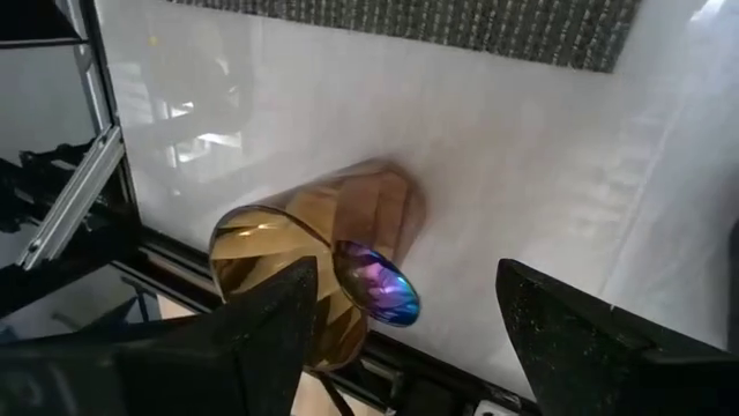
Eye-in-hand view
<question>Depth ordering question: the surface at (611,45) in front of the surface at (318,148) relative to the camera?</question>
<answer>Yes</answer>
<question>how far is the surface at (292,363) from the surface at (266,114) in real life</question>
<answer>Roughly 24.0 cm</answer>
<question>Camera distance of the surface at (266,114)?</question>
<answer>Roughly 28.8 cm</answer>
